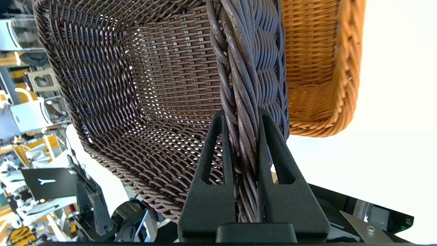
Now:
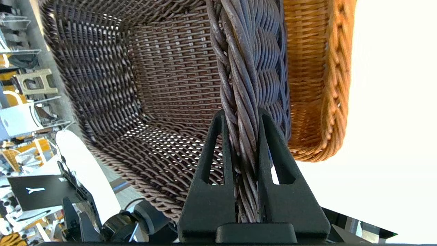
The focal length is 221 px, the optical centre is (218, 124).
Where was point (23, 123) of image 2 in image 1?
[33, 120]
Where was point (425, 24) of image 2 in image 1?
out of view
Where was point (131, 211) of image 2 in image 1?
[140, 199]
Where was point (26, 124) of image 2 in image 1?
[37, 120]
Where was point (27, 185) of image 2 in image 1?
[39, 176]
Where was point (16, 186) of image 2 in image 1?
[29, 177]
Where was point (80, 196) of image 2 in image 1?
[89, 188]
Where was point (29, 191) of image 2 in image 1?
[41, 182]
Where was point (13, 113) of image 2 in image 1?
[24, 109]
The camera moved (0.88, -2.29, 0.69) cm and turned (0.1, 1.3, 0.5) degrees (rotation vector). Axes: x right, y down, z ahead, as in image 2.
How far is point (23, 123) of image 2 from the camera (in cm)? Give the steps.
In image 1: (33, 120)
Lens distortion: small
With the camera's turn undone = (33, 120) rotated by (-0.1, -1.3, -0.5) degrees = (24, 122)
Shift in x = 24 − 23 = 1 px, too small to triangulate
Depth by eye ≈ 307.0 cm
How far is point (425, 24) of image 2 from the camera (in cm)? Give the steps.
In image 1: out of view, so can't triangulate
Depth by eye ≈ 19.8 cm
